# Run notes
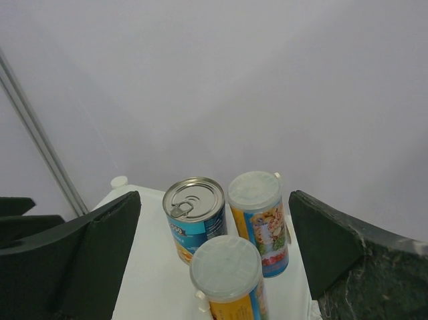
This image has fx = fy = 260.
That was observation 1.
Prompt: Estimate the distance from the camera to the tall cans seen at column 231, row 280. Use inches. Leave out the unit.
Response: 8.8

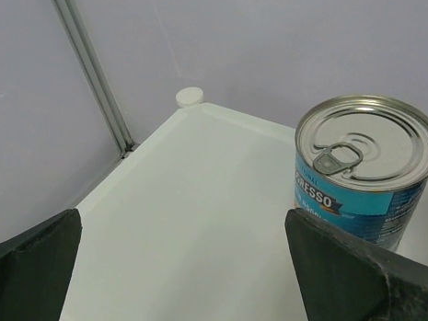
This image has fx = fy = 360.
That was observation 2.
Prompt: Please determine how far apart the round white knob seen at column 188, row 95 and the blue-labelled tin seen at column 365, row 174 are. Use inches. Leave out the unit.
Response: 11.1

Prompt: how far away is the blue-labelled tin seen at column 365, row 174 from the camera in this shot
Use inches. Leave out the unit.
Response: 8.7

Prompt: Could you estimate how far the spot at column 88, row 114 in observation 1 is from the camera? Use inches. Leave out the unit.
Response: 26.2

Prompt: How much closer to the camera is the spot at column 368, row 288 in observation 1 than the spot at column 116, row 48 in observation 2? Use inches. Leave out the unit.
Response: 24.4

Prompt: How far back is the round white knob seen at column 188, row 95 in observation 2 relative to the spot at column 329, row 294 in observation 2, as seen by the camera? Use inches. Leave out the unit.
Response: 13.8

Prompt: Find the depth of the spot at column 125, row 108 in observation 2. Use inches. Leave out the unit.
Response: 32.4

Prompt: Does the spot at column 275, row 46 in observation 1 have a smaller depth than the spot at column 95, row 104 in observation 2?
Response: yes

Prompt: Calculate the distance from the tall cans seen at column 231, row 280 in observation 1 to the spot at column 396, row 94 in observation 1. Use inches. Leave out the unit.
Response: 16.1

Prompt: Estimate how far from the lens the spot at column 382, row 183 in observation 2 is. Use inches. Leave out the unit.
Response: 8.5

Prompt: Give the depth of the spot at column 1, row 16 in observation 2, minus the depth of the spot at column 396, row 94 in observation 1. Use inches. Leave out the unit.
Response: 6.2

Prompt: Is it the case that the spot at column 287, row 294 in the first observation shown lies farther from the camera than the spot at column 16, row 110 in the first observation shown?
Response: no

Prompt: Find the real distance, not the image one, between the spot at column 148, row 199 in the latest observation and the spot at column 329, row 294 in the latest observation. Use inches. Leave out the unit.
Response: 10.6

